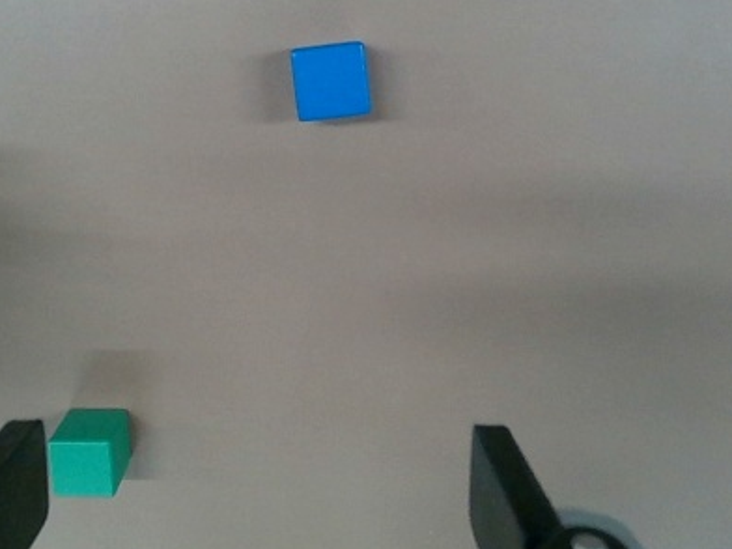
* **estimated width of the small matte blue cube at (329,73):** 49 mm.
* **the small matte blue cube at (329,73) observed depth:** 489 mm.
